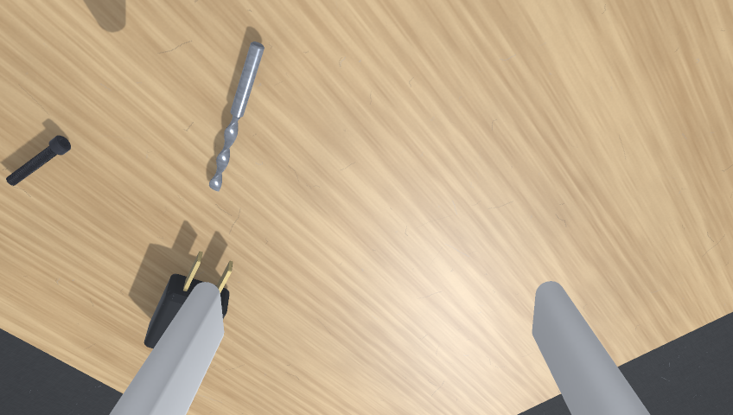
**Question:** Could you tell me how far apart the bolt at [40, 159] and the spot at pixel [405, 122] really are in meters?
**Answer:** approx. 0.129 meters

**Question:** Work out how far the spot at pixel [538, 138] is from the spot at pixel [555, 156]. Use meters.
**Answer:** approx. 0.012 meters

**Question:** Is the bolt at [40, 159] less than 0.3 meters from the camera? Answer yes or no.
**Answer:** yes

**Question:** How far does the spot at pixel [361, 249] sit from the spot at pixel [339, 220] in meters?
**Answer:** approx. 0.018 meters

**Question:** What's the camera's distance to the spot at pixel [538, 138] in meters?
**Answer:** approx. 0.217 meters

